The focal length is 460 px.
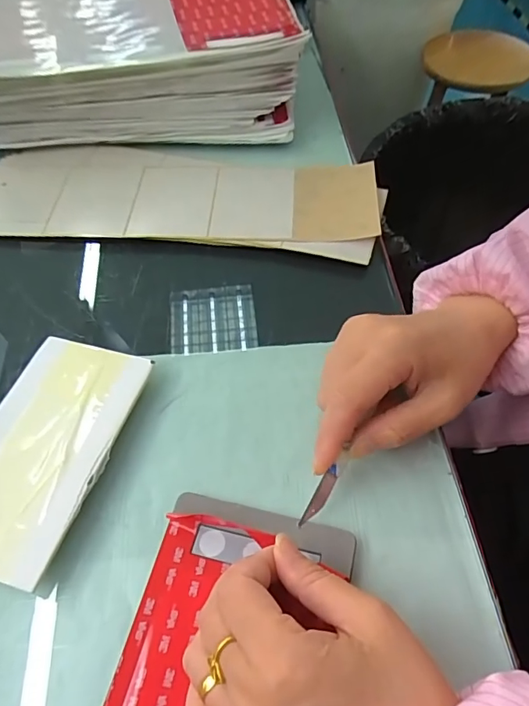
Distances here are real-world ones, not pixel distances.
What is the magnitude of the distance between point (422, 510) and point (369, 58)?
1.416 metres

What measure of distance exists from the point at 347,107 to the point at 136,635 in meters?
1.548

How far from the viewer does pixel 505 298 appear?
279 millimetres

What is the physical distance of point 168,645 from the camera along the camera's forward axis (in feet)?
0.676

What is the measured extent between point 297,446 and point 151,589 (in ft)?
0.376

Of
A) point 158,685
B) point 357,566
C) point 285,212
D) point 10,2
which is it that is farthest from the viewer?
point 10,2

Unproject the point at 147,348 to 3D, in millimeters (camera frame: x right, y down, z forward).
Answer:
(-82, 0, 326)

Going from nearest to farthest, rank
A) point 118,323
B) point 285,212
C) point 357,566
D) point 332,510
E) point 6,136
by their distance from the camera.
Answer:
1. point 357,566
2. point 332,510
3. point 118,323
4. point 285,212
5. point 6,136

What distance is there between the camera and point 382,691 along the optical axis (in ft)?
0.500

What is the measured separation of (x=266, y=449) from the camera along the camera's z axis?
27.7 centimetres

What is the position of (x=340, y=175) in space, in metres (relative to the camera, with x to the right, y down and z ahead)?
(0.065, -0.146, 0.424)

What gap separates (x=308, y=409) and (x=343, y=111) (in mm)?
1418

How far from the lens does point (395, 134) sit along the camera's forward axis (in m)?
0.874

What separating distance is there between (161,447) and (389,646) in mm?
167

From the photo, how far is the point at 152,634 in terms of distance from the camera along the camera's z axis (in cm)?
20.9

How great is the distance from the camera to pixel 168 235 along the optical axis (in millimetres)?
387

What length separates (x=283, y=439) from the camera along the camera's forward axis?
28.1cm

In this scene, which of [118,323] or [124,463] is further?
[118,323]

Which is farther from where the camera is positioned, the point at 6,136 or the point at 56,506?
the point at 6,136

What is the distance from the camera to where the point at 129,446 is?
0.914 feet

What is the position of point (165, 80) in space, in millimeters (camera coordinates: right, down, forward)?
(-84, -223, 425)

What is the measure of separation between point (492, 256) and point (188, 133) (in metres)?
0.301

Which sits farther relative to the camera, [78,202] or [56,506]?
[78,202]
